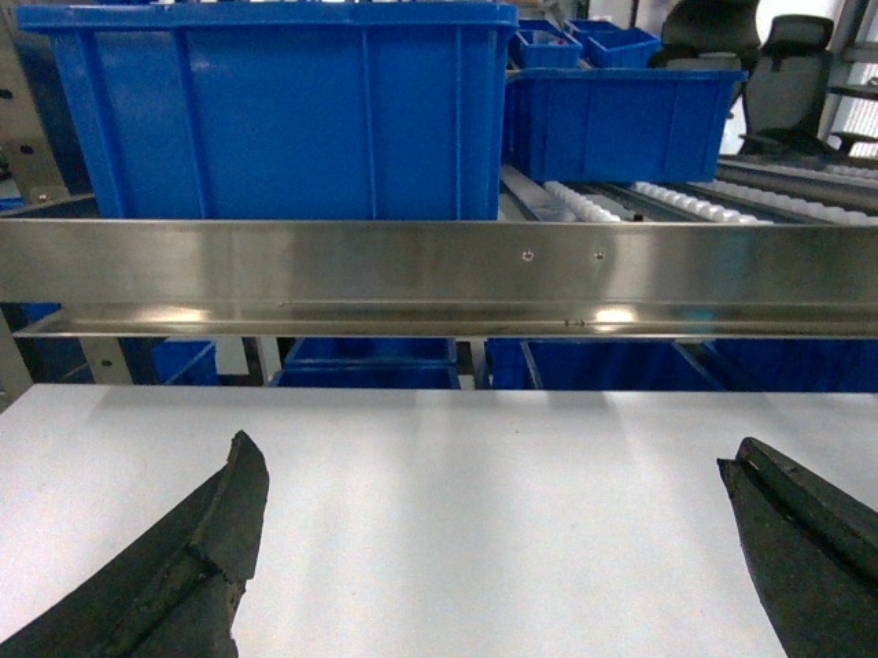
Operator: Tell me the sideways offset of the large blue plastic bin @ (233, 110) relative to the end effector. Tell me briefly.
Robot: Roughly 16.9 cm left for the large blue plastic bin @ (233, 110).
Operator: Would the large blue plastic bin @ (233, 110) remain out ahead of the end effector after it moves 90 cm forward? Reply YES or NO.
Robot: NO
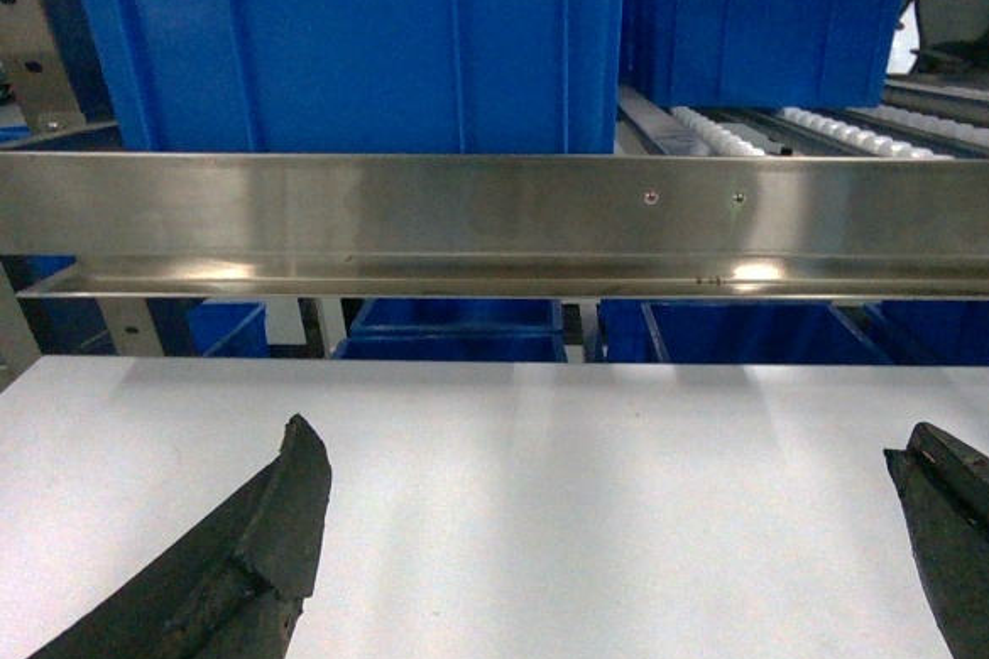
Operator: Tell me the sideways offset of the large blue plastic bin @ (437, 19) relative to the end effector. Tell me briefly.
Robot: Roughly 7.8 cm left for the large blue plastic bin @ (437, 19).
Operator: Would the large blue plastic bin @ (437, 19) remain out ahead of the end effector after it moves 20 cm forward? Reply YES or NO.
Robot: YES
